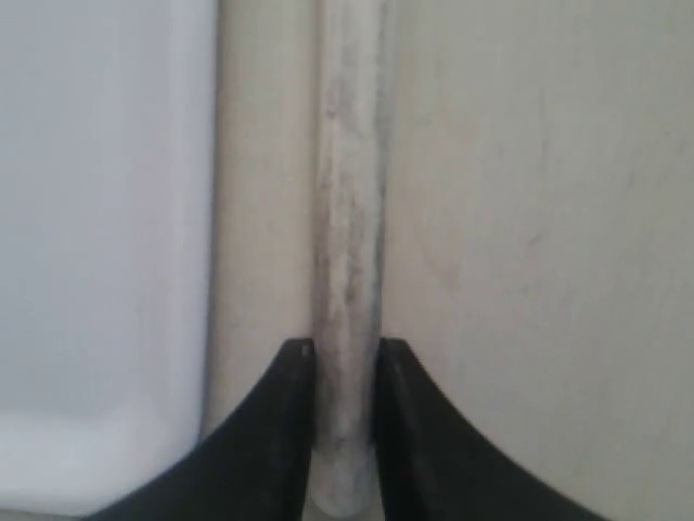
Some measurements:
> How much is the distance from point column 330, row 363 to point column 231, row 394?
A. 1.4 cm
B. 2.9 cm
B. 2.9 cm
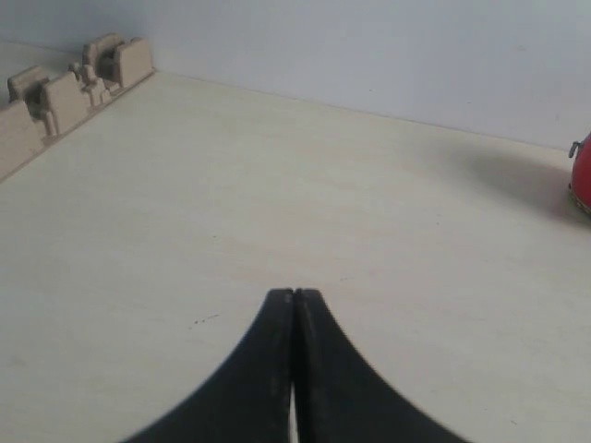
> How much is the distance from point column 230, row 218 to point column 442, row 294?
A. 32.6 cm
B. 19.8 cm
B. 19.8 cm
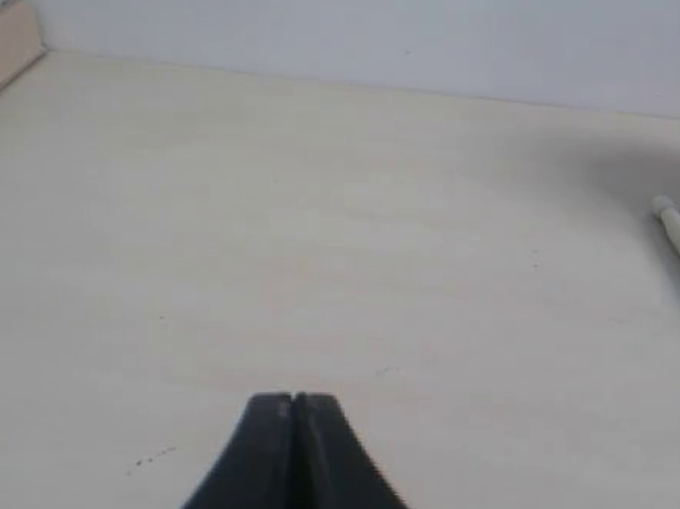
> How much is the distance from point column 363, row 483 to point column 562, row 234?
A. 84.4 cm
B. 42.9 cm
B. 42.9 cm
